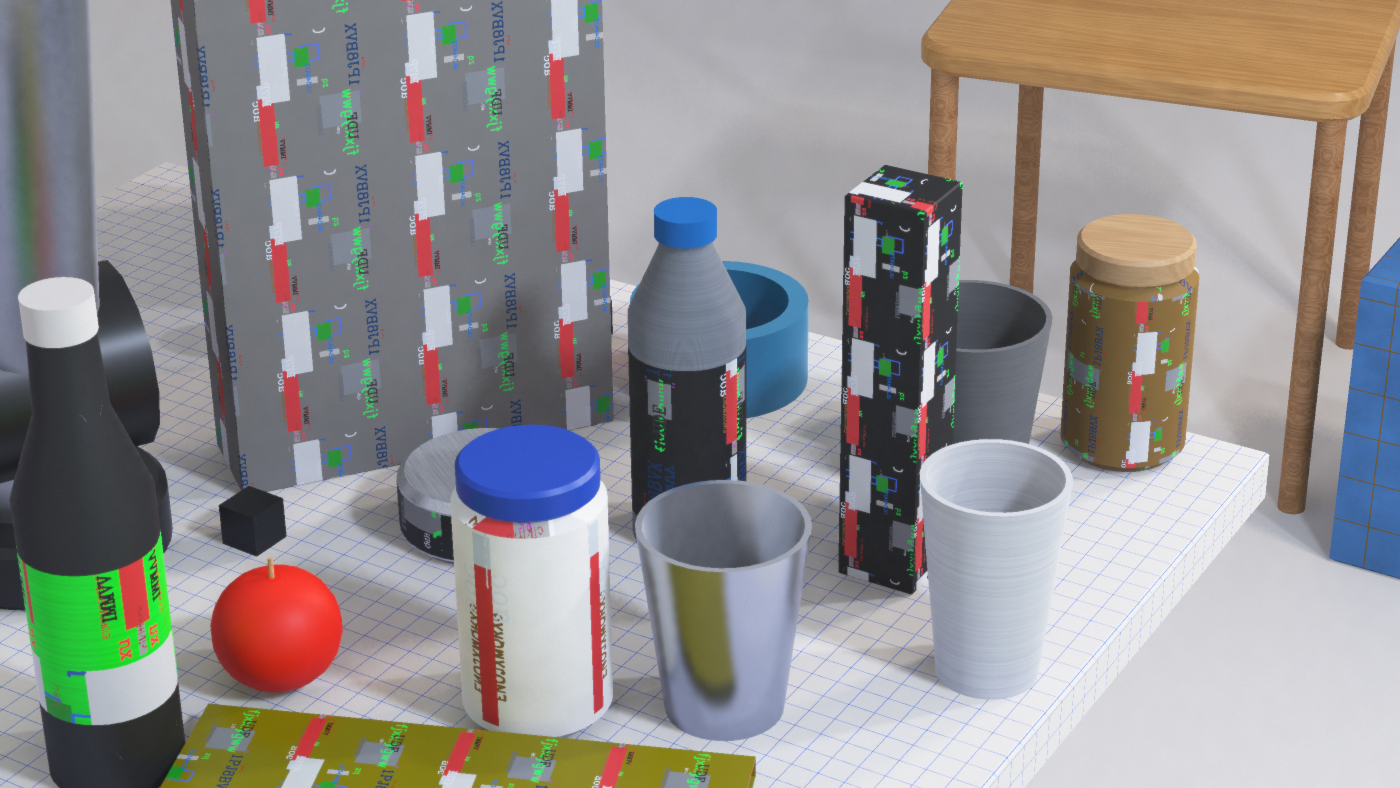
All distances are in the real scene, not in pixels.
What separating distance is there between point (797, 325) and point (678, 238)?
204 mm

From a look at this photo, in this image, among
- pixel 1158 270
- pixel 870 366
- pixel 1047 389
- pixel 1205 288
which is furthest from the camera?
pixel 1205 288

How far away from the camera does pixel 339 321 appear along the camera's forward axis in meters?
1.422

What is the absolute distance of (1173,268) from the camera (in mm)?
1405

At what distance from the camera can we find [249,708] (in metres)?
1.262

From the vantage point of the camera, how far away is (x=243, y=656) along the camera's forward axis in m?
1.263

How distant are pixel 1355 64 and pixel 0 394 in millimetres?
1722

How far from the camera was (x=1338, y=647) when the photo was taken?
8.689 ft

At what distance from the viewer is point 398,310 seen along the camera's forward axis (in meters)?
1.432

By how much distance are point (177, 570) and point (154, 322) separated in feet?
0.899

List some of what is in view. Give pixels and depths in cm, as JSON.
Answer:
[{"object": "cube", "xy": [252, 521], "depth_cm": 138.6}]

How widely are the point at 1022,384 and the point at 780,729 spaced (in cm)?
22.9

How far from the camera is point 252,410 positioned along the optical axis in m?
1.426

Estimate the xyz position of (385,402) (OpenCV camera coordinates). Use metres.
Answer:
(-0.162, 0.004, 1.453)

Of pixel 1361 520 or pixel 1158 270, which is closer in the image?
pixel 1158 270

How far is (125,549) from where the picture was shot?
1.169m

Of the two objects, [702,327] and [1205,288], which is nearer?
[702,327]

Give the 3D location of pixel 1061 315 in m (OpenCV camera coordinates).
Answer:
(0.418, -0.091, 3.255)
